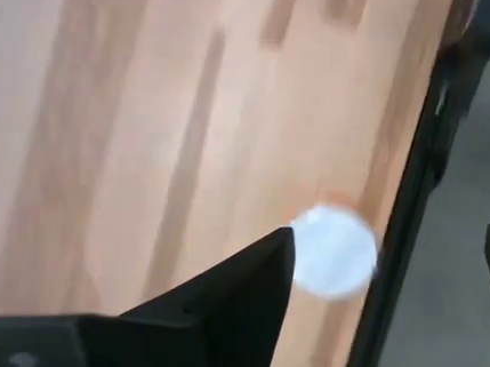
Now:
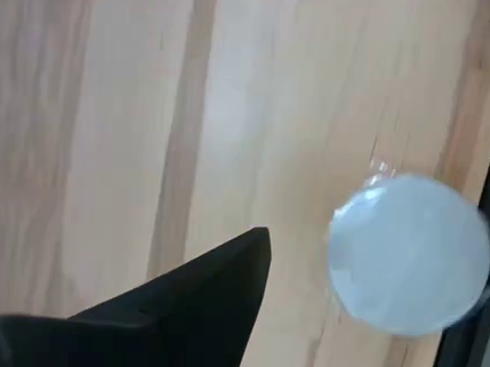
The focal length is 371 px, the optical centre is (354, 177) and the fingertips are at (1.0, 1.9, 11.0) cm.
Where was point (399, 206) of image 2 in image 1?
[327, 225]
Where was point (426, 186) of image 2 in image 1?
[346, 215]
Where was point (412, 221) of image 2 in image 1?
[335, 234]
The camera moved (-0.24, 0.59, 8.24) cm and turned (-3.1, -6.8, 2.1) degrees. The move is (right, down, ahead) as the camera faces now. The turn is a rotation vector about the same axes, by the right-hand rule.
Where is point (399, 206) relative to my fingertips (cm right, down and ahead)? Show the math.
Same point in image 1: (327, 225)
Lens distortion: small
With the camera's turn undone = (327, 225) rotated by (3.1, 6.8, -2.1) degrees = (373, 205)
Disparity in x = 373 - 399 = -26 px
Pixels from centre = 373 - 354 = 19 px
Depth = (focal length * move right - pixels from centre * move ahead) / disparity = (371 * (-0.24) - 19 * 8.24) / (-26) = (-89.04 - 156.56) / (-26) = -245.6 / (-26) = 9.4 cm
Right of the camera = (x - centre x) * depth / focal length = (399 - 354) * 9.4 / 371 = 1.1 cm
Down from the camera = (y - centre y) * depth / focal length = (206 - 177) * 9.4 / 371 = 0.7 cm
From the fingertips = (right, down, depth) - fingertips = (1.1, 0.7, 9.4) - (1.0, 1.9, 11.0) = (0.1, -1.2, -1.6) cm
If I closed now, would that point be between the fingertips? maybe
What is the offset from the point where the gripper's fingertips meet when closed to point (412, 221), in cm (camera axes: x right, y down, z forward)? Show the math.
Same point in image 1: (335, 234)
Lens distortion: small
With the camera's turn undone = (335, 234) rotated by (3.1, 6.8, -2.1) degrees = (381, 213)
Disparity in x = 381 - 412 = -31 px
Pixels from centre = 381 - 354 = 27 px
Depth = (focal length * move right - pixels from centre * move ahead) / disparity = (371 * (-0.24) - 27 * 8.24) / (-31) = (-89.04 - 222.48) / (-31) = -311.52 / (-31) = 10.0 cm
Right of the camera = (x - centre x) * depth / focal length = (412 - 354) * 10.0 / 371 = 1.6 cm
Down from the camera = (y - centre y) * depth / focal length = (221 - 177) * 10.0 / 371 = 1.2 cm
From the fingertips = (right, down, depth) - fingertips = (1.6, 1.2, 10.0) - (1.0, 1.9, 11.0) = (0.6, -0.7, -1.0) cm
If I closed now, would that point be between the fingertips? maybe
